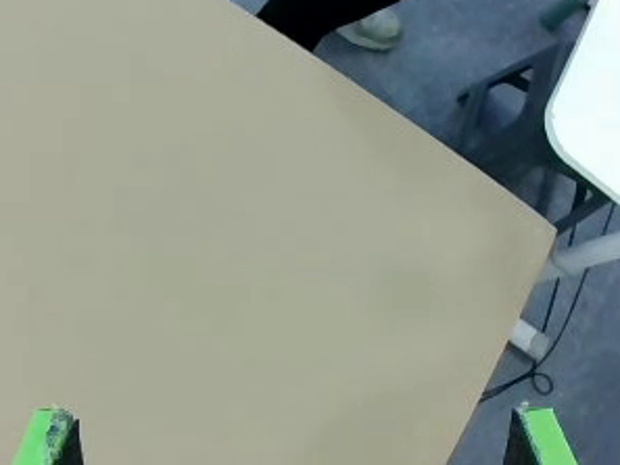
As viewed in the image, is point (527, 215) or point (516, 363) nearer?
point (527, 215)

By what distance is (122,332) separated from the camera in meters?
0.65

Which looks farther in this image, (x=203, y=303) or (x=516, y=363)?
(x=516, y=363)

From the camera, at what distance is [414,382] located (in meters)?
0.72

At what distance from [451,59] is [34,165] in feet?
4.75

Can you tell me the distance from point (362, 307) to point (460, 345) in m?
0.11

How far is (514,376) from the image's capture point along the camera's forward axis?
1755mm

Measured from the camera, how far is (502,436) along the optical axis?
1719 mm

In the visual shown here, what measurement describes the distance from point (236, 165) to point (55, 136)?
0.17 m

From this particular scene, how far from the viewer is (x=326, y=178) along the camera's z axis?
0.73 metres

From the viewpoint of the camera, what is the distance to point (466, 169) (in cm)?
78.2

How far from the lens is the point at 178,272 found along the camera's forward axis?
0.68 meters

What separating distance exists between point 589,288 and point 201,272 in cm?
143.7

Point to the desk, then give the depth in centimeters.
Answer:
(78, 222), 66.2 centimeters

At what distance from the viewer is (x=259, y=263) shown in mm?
701

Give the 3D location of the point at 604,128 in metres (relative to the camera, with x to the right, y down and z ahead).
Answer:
(0.355, -0.125, 0.857)

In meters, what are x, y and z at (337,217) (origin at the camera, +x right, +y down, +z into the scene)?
(0.026, -0.014, 0.730)

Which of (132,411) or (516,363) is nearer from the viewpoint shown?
(132,411)
